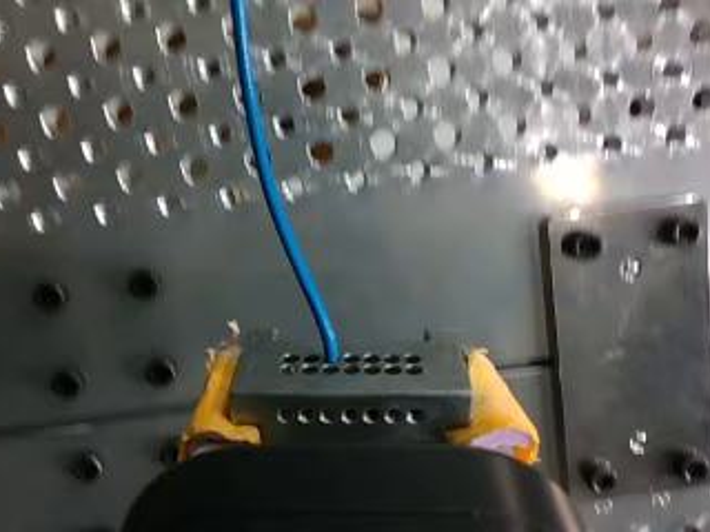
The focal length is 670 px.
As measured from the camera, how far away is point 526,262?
0.715ft

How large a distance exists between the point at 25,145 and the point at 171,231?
51 mm

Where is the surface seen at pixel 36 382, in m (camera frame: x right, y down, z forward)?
(-0.106, 0.039, 0.219)

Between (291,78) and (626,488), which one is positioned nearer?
(291,78)

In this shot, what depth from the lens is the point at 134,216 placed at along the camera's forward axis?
0.694 ft

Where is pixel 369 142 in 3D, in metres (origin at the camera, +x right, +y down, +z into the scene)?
(0.004, -0.039, 0.210)

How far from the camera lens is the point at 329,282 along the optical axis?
8.54 inches

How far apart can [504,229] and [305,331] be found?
0.239 ft

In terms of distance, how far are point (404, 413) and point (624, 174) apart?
0.140 m

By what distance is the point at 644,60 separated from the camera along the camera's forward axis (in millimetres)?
209

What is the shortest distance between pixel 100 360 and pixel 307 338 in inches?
2.70

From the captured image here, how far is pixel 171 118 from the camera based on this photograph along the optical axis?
0.680ft

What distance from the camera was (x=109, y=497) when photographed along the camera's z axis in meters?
0.227

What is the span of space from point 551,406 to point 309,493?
16.8 centimetres

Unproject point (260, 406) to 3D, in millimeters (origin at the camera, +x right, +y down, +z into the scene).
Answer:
(-16, 23, 110)

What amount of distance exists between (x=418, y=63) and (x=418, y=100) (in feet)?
0.036

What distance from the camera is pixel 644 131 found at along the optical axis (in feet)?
0.698

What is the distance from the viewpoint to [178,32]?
0.667ft

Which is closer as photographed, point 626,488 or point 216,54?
point 216,54

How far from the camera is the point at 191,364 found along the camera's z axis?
220 millimetres
